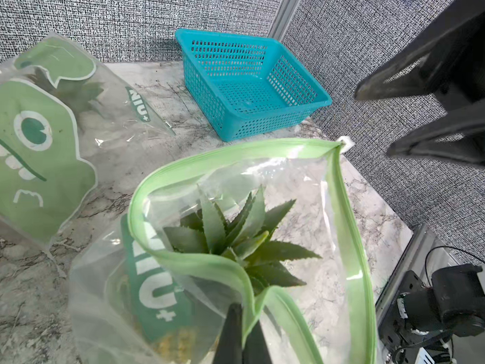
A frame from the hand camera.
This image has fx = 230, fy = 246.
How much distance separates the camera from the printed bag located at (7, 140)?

Looks like 24.4 centimetres.

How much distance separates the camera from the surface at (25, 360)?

Looks like 22.7 centimetres.

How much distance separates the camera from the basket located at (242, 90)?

Looks like 64.9 centimetres.

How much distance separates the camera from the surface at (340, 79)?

Looks like 70.8 centimetres.

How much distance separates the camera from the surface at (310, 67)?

Looks like 76.2 centimetres.

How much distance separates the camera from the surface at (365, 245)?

Looks like 52.1 centimetres.

